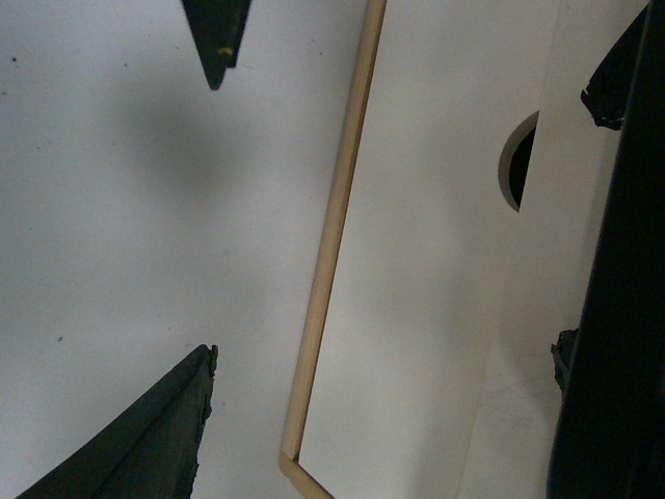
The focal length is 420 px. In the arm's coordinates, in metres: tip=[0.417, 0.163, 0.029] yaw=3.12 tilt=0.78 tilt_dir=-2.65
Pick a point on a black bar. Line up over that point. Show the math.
Black bar: at (613, 313)
Going straight down, the gripper lands at: (181, 268)
Error right in the image ≈ 0.003 m
Error up in the image ≈ 0.021 m, after correcting for the viewing angle (in raw pixels, the point is below the landing spot)
Image right, in the arm's axes = (cos(yaw), sin(yaw)) = (cos(3.12), sin(3.12)) = (-1.000, 0.022)
Image up, in the arm's axes = (-sin(yaw), cos(yaw)) = (-0.022, -1.000)
Move = error right × image right + error up × image up = 0.003 × (-1.000, 0.022) + 0.021 × (-0.022, -1.000) = (-0.003, -0.021) m
New position = tip + move = (0.417, 0.163) + (-0.003, -0.021) = (0.414, 0.142) m
Length of the move = √((-0.003)² + (-0.021)²) = 0.021 m
Lined up before the move (within 0.02 m)? 0.021 ≥ 0.02, so no
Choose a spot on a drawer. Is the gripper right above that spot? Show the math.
Drawer: at (421, 261)
Going straight down, the gripper lands at: (181, 268)
Error right in the image ≈ 0.072 m
Error up in the image ≈ 0.008 m
Image right, in the arm's axes = (cos(yaw), sin(yaw)) = (cos(3.12), sin(3.12)) = (-1.000, 0.022)
Image up, in the arm's axes = (-sin(yaw), cos(yaw)) = (-0.022, -1.000)
Move = error right × image right + error up × image up = 0.072 × (-1.000, 0.022) + 0.008 × (-0.022, -1.000) = (-0.072, -0.006) m
New position = tip + move = (0.417, 0.163) + (-0.072, -0.006) = (0.345, 0.157) m
Length of the move = √((-0.072)² + (-0.006)²) = 0.072 m
Lined up (within 0.02 m)? 0.072 ≥ 0.02, so no
